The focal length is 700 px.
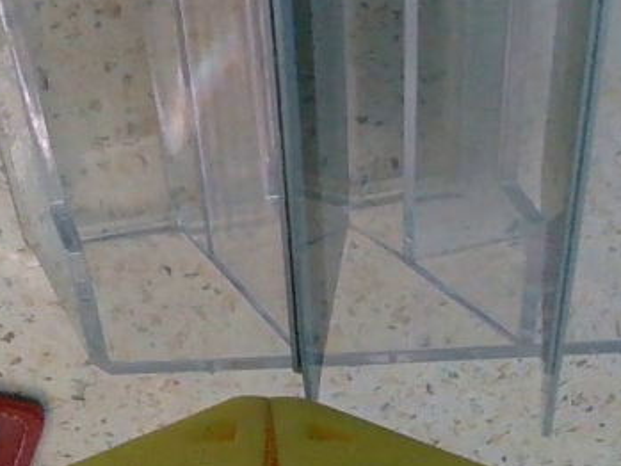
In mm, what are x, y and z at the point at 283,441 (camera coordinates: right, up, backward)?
(-3, -22, -78)

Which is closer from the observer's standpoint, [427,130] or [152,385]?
[427,130]

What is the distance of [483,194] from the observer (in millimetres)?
158

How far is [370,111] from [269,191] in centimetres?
2.8

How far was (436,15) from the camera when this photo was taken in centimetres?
13.8

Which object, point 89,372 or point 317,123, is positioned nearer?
point 317,123

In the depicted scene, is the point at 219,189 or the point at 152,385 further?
the point at 152,385

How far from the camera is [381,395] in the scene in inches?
7.52

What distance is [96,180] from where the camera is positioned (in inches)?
5.60

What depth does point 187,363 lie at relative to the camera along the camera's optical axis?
172mm

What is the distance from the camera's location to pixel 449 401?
0.197 metres

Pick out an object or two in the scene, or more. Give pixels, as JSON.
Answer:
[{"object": "clear box", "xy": [168, 93]}]

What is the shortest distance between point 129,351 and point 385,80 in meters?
0.087

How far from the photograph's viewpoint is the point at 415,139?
0.491ft

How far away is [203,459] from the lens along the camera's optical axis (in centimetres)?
7.3

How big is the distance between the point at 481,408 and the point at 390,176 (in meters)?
0.083

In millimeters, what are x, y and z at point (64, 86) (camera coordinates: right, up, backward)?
(-48, 29, -131)

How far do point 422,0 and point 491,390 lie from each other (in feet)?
0.365
